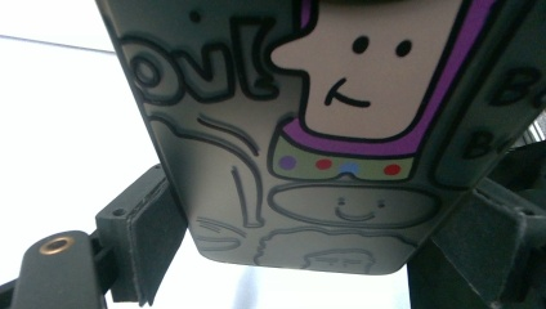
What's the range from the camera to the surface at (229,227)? 8.5 centimetres
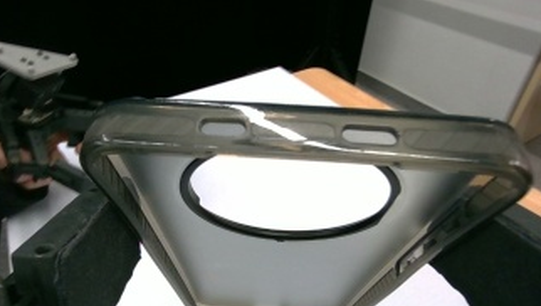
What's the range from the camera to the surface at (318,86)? 71.2 centimetres
